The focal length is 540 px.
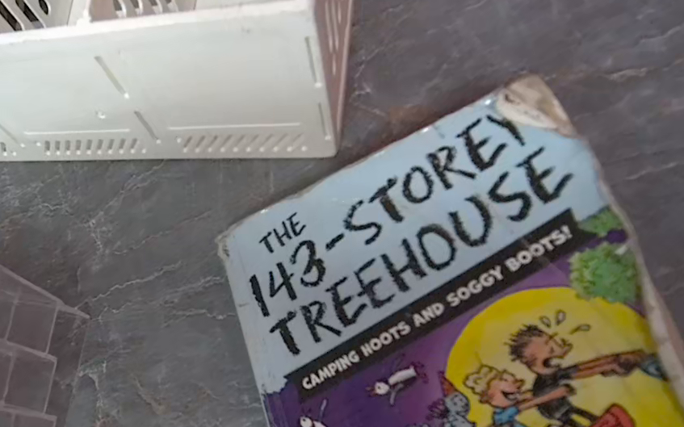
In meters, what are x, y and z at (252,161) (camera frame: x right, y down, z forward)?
(-0.044, -0.023, 0.264)

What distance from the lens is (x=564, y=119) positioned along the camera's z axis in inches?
8.25

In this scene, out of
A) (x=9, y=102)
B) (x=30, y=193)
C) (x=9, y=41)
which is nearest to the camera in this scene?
(x=9, y=41)

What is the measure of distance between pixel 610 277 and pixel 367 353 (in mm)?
75

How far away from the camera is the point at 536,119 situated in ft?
0.680

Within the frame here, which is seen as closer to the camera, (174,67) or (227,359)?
(174,67)

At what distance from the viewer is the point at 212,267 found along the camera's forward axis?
0.245 m

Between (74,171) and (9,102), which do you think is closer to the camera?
(9,102)

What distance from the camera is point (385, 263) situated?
0.212 meters

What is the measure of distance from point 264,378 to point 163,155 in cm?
12.0

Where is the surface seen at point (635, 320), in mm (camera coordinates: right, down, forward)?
(82, 31, 187)

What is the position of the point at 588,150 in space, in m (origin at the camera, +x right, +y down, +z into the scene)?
(0.073, -0.016, 0.205)

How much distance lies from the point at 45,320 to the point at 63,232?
0.046 m

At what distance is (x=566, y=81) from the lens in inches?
10.39

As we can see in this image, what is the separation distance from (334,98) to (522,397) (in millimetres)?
129

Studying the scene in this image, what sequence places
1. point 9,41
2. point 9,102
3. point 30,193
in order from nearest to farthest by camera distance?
point 9,41, point 9,102, point 30,193

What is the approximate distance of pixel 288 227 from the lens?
22.3 cm

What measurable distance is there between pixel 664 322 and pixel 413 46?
150 mm

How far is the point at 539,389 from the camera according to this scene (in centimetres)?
18.8

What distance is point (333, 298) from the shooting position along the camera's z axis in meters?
0.211

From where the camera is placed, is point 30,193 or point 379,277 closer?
point 379,277

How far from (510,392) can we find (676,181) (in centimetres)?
10.5

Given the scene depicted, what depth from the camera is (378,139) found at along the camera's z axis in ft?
0.860
